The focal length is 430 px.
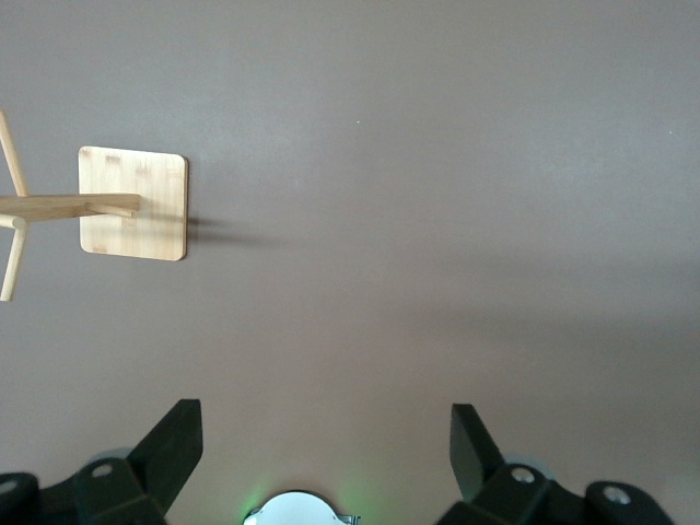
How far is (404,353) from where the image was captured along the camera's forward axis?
2.222ft

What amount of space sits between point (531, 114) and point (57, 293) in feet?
2.54

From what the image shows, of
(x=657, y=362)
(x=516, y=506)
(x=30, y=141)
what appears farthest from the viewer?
(x=657, y=362)

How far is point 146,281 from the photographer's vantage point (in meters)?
0.66

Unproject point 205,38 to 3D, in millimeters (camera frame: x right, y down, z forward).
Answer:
(-210, -324, 596)

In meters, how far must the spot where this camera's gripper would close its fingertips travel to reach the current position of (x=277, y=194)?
0.51

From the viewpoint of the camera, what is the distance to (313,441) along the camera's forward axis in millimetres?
708

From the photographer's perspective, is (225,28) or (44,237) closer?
(225,28)

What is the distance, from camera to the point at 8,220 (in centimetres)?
37.5

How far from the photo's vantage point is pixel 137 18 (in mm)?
593

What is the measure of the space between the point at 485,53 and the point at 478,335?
41.7 centimetres

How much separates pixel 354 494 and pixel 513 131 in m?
0.64

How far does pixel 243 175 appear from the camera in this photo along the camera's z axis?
630 millimetres

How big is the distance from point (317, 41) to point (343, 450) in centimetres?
63.8

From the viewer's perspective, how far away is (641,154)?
2.030 feet

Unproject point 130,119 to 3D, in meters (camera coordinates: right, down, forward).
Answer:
(-0.327, -0.217, 0.618)

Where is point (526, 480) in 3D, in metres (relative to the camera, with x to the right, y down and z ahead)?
(0.042, 0.052, 0.102)

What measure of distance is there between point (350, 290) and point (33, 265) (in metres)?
0.50

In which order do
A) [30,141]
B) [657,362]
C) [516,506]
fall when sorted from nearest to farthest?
[516,506] < [30,141] < [657,362]

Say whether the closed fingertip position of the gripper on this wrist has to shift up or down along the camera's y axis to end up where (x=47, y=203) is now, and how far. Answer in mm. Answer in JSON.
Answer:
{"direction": "up", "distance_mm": 128}

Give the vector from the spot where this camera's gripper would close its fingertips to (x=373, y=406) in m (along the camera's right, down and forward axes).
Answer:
(0.043, 0.166, 0.530)

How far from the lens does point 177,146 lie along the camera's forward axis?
0.62m

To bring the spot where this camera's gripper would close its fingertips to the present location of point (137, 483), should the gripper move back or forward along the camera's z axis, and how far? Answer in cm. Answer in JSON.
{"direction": "back", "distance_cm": 6.4}

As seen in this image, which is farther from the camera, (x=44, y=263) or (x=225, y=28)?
(x=44, y=263)

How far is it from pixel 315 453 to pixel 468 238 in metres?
0.43

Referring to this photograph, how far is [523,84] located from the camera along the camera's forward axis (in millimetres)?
602
